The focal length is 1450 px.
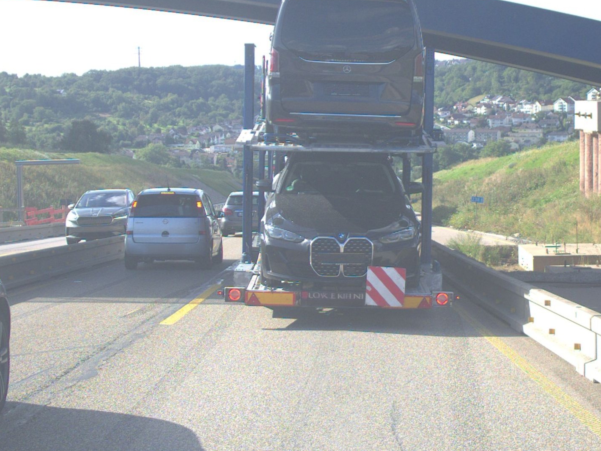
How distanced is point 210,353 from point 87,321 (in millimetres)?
3561

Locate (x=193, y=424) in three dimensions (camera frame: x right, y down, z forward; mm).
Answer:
(-715, 1316, 9651)

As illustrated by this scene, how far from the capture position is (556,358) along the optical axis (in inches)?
526

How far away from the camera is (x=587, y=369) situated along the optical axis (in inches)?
486

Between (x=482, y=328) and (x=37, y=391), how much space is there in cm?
674

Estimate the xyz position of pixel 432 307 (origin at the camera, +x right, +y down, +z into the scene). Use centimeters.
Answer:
(144, 89, 1580)

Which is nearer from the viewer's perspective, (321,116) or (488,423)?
(488,423)

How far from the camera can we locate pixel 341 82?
16169 mm

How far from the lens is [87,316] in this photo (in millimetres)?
17291

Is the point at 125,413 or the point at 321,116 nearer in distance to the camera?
the point at 125,413

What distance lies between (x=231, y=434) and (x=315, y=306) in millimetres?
6693

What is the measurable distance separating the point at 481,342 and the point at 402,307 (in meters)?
1.22

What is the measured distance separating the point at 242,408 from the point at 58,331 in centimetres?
564

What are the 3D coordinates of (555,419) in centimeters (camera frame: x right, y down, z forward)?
(173, 131, 982)

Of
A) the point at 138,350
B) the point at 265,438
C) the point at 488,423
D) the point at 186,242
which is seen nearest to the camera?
the point at 265,438

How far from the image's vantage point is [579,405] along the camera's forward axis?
10.4 meters

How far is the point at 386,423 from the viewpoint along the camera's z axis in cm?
964

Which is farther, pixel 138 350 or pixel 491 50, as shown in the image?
pixel 491 50

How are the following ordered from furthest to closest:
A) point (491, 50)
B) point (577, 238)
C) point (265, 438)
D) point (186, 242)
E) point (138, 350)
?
point (577, 238), point (491, 50), point (186, 242), point (138, 350), point (265, 438)

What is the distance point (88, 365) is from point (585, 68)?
23.0 m

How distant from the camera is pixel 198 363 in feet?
42.0

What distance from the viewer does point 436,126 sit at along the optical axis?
16.7 m

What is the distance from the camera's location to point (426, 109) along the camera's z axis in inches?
638
